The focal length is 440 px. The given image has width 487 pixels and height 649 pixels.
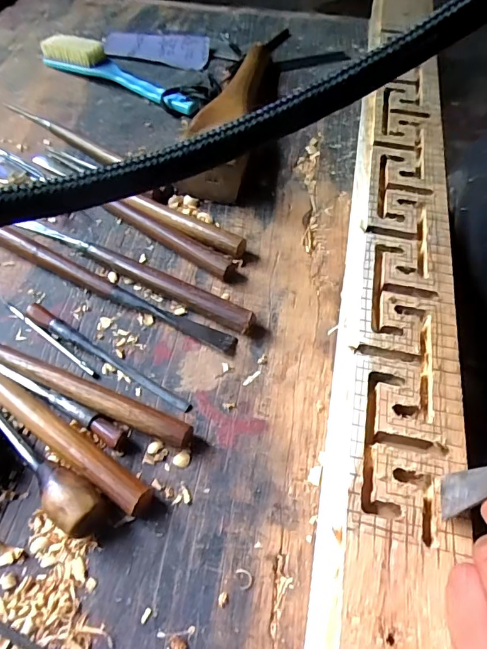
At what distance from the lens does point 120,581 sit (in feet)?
0.844

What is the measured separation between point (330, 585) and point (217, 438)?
0.111 metres

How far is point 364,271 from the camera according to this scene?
0.348 metres

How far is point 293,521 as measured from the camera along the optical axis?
0.275 metres

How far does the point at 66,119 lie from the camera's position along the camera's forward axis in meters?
0.511

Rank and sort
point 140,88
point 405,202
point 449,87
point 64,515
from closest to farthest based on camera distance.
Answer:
point 64,515 < point 405,202 < point 140,88 < point 449,87

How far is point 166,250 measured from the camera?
39.9 cm

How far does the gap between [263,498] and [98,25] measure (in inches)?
26.86

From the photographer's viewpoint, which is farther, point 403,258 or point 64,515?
point 403,258

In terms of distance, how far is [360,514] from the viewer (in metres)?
0.249

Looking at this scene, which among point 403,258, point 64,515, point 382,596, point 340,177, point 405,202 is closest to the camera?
point 382,596

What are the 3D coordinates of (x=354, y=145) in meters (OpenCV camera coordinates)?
(0.123, -0.199, 0.493)

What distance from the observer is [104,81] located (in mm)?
547

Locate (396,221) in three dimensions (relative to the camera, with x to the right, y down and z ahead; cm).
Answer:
(13.1, -8.8, 38.1)

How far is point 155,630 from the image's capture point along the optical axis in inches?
9.60

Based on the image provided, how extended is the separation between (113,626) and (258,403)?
0.510 ft

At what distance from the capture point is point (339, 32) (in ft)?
2.104

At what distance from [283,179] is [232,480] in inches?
12.15

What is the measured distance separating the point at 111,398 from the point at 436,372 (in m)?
0.221

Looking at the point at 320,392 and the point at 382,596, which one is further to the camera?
the point at 320,392

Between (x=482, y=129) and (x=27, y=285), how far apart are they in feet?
4.936

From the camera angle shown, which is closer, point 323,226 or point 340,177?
point 323,226

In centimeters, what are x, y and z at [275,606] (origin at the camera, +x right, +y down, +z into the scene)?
(1.8, 15.9, 25.0)
